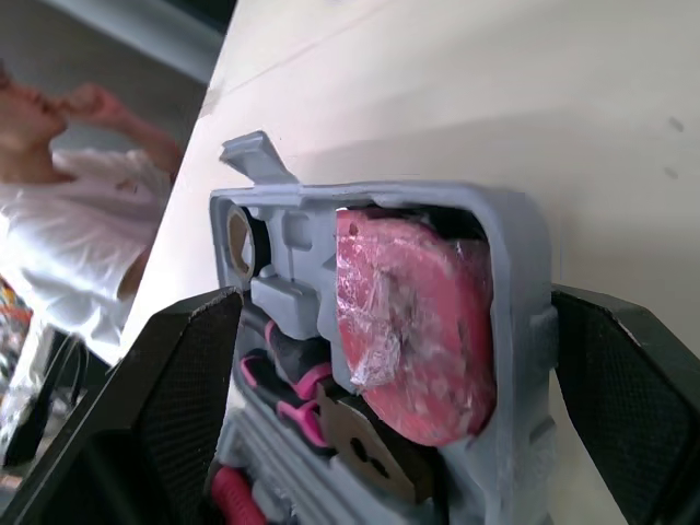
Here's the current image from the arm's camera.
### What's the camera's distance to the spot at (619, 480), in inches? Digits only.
2.8

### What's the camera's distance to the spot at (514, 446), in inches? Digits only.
3.3

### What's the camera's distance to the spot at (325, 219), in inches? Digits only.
4.9

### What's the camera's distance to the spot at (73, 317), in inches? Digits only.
32.5

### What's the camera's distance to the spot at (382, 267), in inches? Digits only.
3.4

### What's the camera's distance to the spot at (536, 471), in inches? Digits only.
3.4

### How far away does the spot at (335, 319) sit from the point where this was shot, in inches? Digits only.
5.0

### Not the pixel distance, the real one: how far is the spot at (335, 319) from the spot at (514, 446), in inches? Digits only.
2.4

